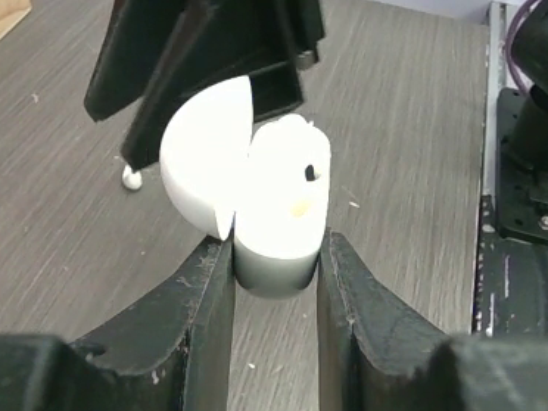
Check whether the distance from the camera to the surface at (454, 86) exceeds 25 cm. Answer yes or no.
Yes.
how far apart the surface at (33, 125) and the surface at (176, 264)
Measured in 3D, the distance from the surface at (33, 125) to the surface at (176, 264) is 19.4 cm.
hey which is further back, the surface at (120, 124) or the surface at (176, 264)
Comparing the surface at (176, 264) and the surface at (120, 124), the more distant object is the surface at (120, 124).
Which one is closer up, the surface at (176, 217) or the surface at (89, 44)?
In this photo, of the surface at (176, 217) and the surface at (89, 44), the one closer to the camera is the surface at (176, 217).
